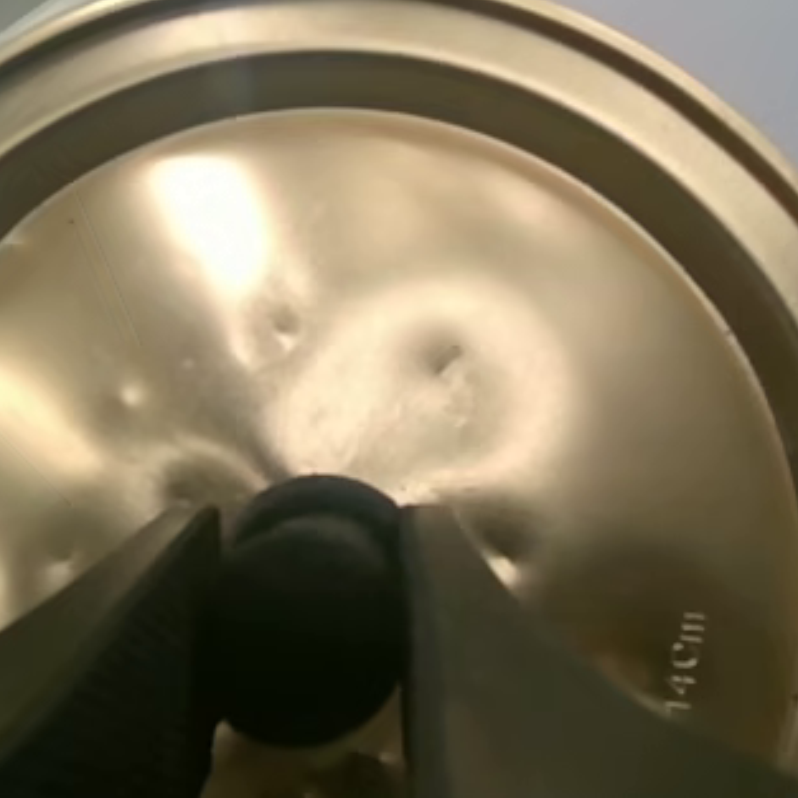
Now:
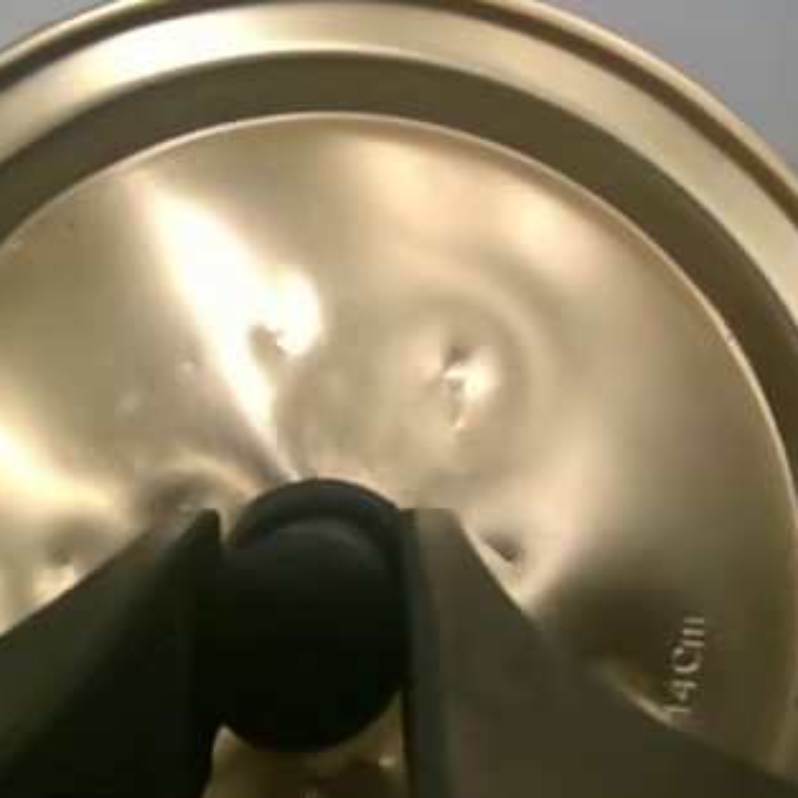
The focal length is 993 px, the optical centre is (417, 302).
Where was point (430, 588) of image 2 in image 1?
on the gripper
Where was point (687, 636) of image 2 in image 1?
moved
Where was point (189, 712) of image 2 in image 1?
on the gripper
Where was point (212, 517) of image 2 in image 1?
on the gripper
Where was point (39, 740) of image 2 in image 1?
on the gripper
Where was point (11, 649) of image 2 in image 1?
on the gripper
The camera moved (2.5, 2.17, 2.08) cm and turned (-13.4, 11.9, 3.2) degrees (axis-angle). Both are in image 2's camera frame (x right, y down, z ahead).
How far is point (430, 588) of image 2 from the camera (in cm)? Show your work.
In image 1: it moves with the camera, so can't triangulate
Depth ~ 9.6 cm
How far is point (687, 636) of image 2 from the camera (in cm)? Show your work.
In image 1: it moved, so can't triangulate
Depth ~ 13.6 cm
